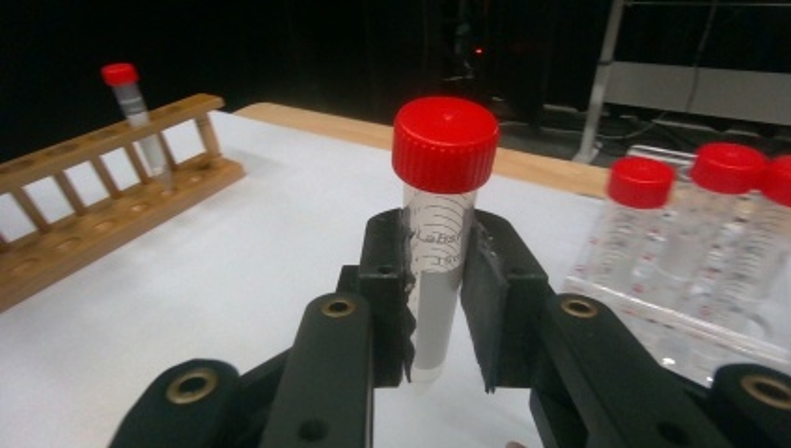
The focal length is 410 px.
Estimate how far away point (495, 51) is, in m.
1.994
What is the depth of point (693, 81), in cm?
133.0
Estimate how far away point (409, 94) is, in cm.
156.3
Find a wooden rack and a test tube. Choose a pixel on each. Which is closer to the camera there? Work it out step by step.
Wooden rack: pixel (69, 241), depth ≈ 33.2 cm
Test tube: pixel (446, 131), depth ≈ 6.5 cm
Depths: 6.5 < 33.2
Answer: test tube
